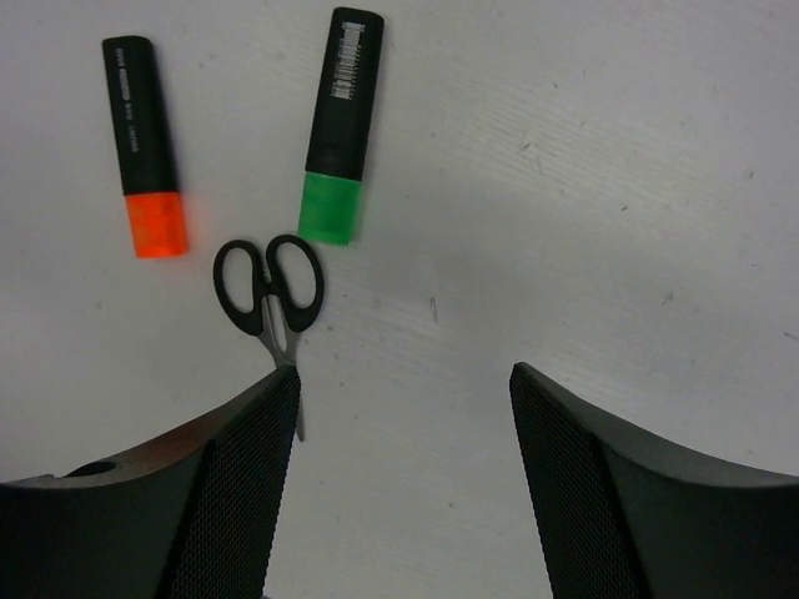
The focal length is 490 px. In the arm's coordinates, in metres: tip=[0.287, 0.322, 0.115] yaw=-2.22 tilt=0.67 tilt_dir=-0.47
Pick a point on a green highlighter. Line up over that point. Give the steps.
Green highlighter: pixel (345, 100)
Going straight down, the gripper lands at: (436, 298)
Offset right in the image: about -0.040 m
Offset up in the image: about 0.093 m
Image right, in the arm's axes = (cos(yaw), sin(yaw)) = (cos(-2.22), sin(-2.22)) = (-0.605, -0.797)
Image up, in the arm's axes = (-sin(yaw), cos(yaw)) = (0.797, -0.605)
Move = offset right * image right + offset up * image up = -0.040 * (-0.605, -0.797) + 0.093 * (0.797, -0.605) = (0.098, -0.024) m
New position = tip + move = (0.287, 0.322) + (0.098, -0.024) = (0.385, 0.298) m
Distance to move = sqrt(0.098^2 + (-0.024)^2) = 0.101 m
Lined up to begin with (within 0.02 m)? 0.101 >= 0.02, so no
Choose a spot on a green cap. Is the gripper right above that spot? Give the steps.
Green cap: pixel (328, 211)
Going straight down, the gripper lands at: (436, 298)
Offset right in the image: about -0.050 m
Offset up in the image: about 0.044 m
Image right, in the arm's axes = (cos(yaw), sin(yaw)) = (cos(-2.22), sin(-2.22)) = (-0.605, -0.797)
Image up, in the arm's axes = (-sin(yaw), cos(yaw)) = (0.797, -0.605)
Move = offset right * image right + offset up * image up = -0.050 * (-0.605, -0.797) + 0.044 * (0.797, -0.605) = (0.065, 0.013) m
New position = tip + move = (0.287, 0.322) + (0.065, 0.013) = (0.352, 0.335) m
Distance to move = sqrt(0.065^2 + 0.013^2) = 0.066 m
Lined up (within 0.02 m)? 0.066 >= 0.02, so no
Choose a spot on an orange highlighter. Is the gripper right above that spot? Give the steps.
Orange highlighter: pixel (145, 155)
Going straight down, the gripper lands at: (436, 298)
Offset right in the image: about -0.140 m
Offset up in the image: about 0.071 m
Image right, in the arm's axes = (cos(yaw), sin(yaw)) = (cos(-2.22), sin(-2.22)) = (-0.605, -0.797)
Image up, in the arm's axes = (-sin(yaw), cos(yaw)) = (0.797, -0.605)
Move = offset right * image right + offset up * image up = -0.140 * (-0.605, -0.797) + 0.071 * (0.797, -0.605) = (0.141, 0.069) m
New position = tip + move = (0.287, 0.322) + (0.141, 0.069) = (0.428, 0.391) m
Distance to move = sqrt(0.141^2 + 0.069^2) = 0.157 m
Lined up (within 0.02 m)? 0.157 >= 0.02, so no
